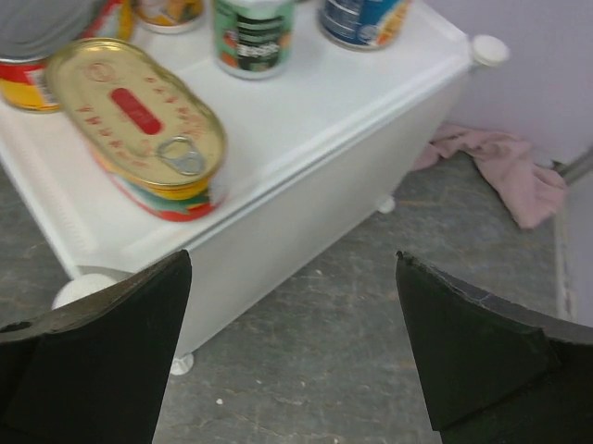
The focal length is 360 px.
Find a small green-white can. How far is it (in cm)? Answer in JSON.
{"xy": [252, 28], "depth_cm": 26.5}
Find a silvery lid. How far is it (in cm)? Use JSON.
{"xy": [35, 27], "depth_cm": 24.6}
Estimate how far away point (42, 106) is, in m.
0.259
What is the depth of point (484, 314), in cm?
8.4
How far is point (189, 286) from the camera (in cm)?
14.8
